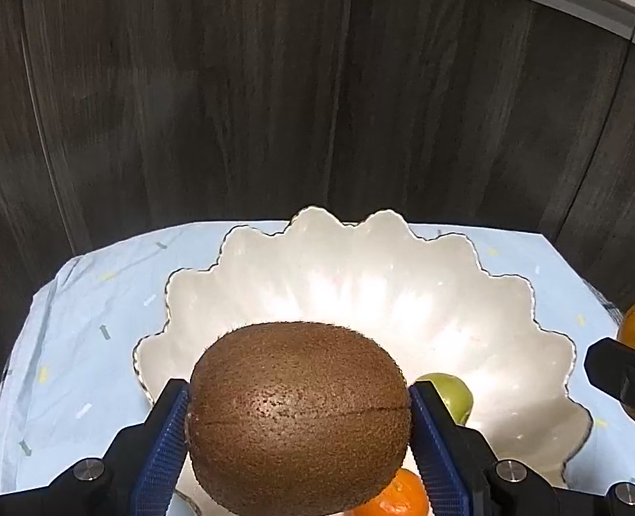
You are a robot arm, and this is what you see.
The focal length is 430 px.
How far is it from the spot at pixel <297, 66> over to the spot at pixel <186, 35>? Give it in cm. 18.6 cm
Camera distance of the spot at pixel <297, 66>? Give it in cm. 54.6 cm
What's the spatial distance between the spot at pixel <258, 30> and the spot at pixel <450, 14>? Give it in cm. 23.8 cm
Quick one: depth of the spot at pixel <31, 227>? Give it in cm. 37.4 cm
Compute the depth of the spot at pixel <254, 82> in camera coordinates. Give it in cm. 50.7 cm
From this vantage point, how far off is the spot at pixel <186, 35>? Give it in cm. 40.0 cm
